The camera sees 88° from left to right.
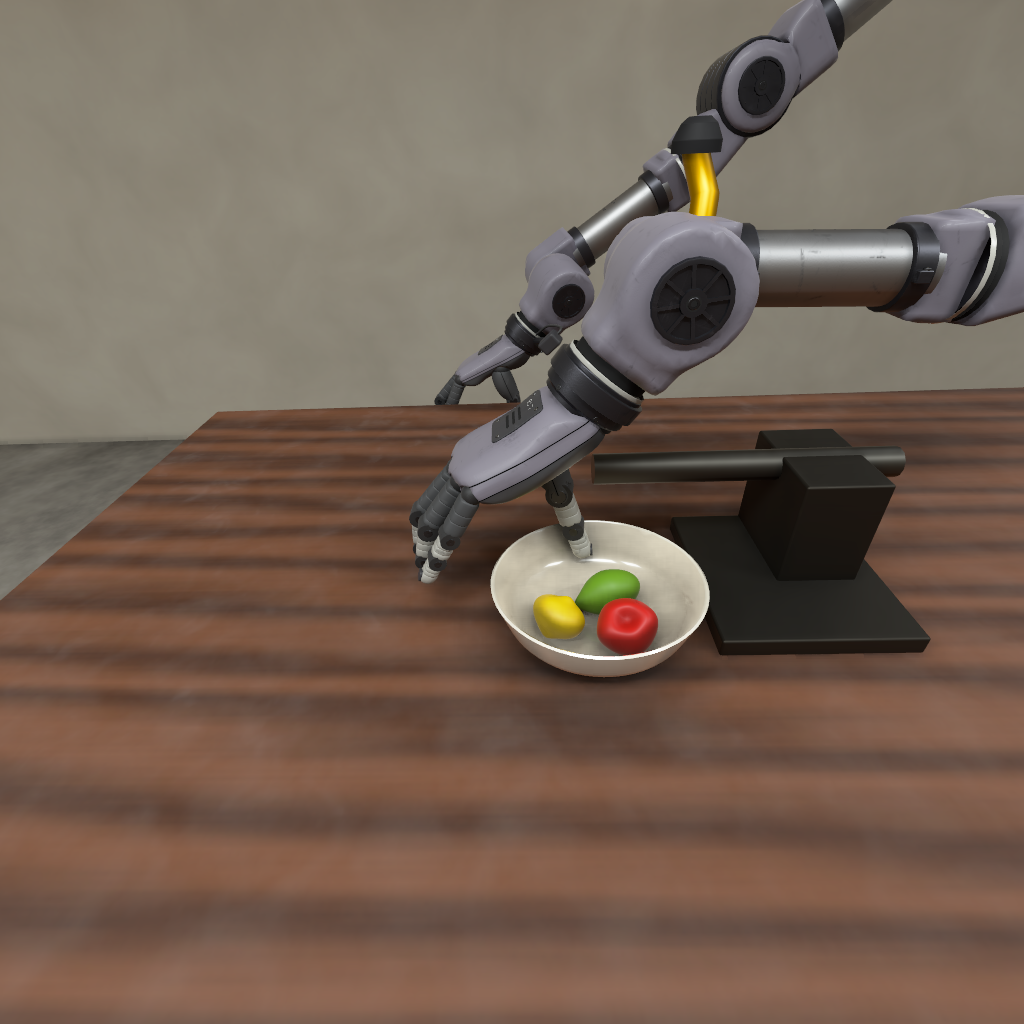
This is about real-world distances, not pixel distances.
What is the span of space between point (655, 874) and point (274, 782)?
0.215m

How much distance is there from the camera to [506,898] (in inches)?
9.99

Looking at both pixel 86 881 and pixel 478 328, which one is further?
pixel 478 328

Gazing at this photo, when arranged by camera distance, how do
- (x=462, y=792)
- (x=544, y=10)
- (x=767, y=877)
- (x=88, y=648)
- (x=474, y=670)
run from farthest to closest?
(x=544, y=10) > (x=88, y=648) > (x=474, y=670) > (x=462, y=792) > (x=767, y=877)

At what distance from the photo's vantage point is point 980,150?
6.311 feet

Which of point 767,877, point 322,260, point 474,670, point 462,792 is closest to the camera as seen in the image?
point 767,877

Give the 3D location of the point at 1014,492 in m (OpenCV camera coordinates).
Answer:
(0.496, -0.019, 0.519)

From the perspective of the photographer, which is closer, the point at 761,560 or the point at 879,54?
the point at 761,560

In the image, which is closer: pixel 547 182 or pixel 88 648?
pixel 88 648

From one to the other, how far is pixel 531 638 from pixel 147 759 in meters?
0.245

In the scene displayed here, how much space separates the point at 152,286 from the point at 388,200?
1.092m

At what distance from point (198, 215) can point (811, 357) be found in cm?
264.5

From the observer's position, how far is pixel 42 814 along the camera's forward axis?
0.968 ft

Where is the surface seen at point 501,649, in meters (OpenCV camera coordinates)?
(-0.008, 0.100, 0.380)

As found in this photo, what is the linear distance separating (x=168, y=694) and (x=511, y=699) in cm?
23.5

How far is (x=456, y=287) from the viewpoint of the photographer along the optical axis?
221.4 cm

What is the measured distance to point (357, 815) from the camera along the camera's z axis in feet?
0.945

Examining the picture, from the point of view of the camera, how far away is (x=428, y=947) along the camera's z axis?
239 mm

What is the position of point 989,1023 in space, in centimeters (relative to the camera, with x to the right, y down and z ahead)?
(19.3, 20.6, 21.2)

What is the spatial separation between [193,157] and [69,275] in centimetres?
78.3

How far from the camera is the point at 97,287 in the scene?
2232 mm

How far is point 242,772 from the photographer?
31.1 centimetres

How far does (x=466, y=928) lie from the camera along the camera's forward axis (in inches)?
9.62
